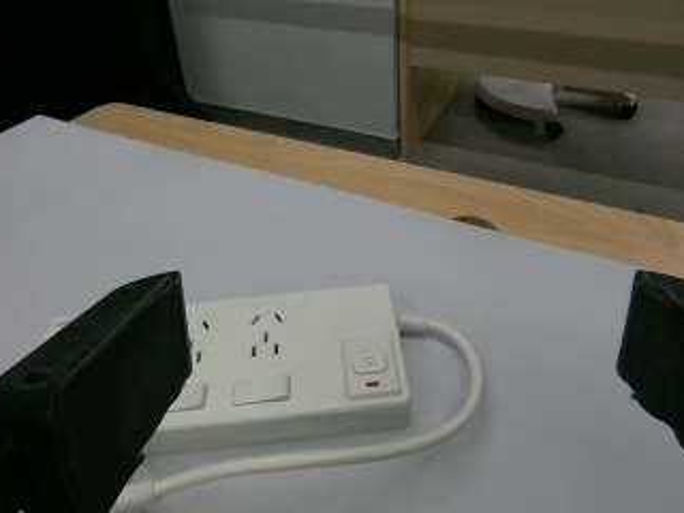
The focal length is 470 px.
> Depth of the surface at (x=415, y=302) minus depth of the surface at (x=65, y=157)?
Looks like -0.198m.
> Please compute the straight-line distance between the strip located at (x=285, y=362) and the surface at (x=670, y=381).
Around 0.202m.
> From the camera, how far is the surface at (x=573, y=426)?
Maybe 0.238m.
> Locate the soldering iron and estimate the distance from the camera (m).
I can't see the soldering iron here.
